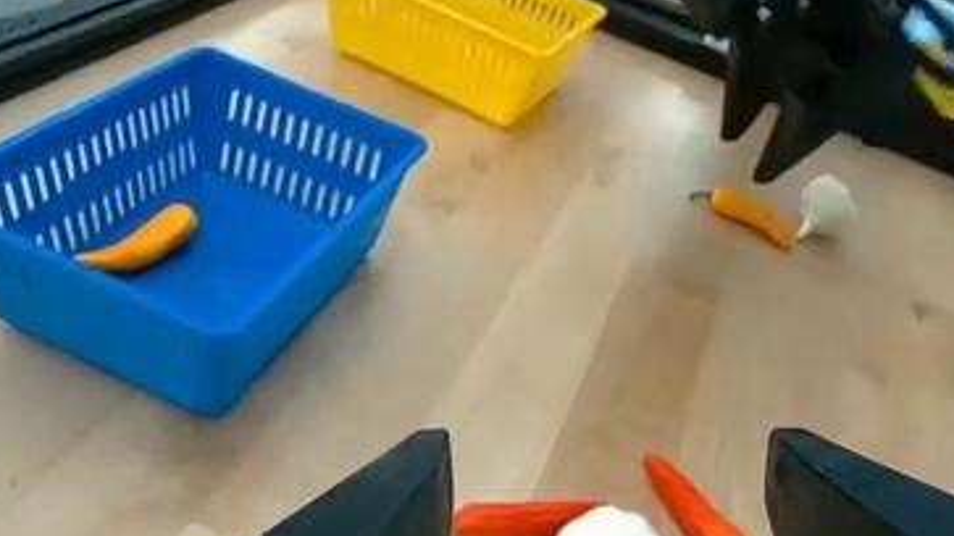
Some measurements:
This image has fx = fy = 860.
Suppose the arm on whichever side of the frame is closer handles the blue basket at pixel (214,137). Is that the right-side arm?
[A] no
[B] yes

A

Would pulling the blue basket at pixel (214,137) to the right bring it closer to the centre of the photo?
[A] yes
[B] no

A

